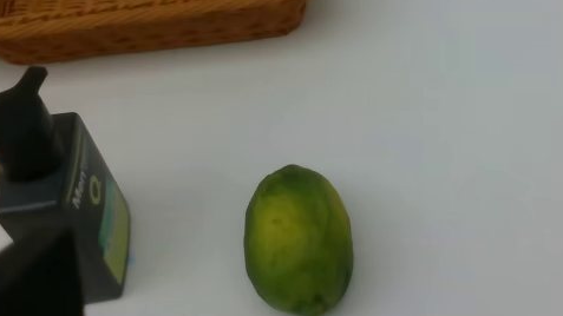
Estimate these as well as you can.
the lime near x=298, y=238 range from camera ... 35.6 centimeters.
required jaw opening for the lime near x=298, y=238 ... 5.6 centimeters.
